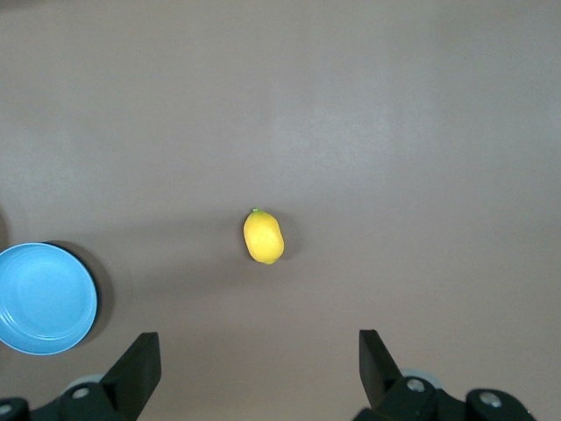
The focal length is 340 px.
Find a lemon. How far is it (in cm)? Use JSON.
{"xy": [261, 230], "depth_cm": 53.2}
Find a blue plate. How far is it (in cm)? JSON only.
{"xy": [47, 288], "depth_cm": 58.9}
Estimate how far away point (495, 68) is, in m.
0.56
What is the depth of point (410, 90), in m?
0.56
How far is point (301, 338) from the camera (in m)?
0.61
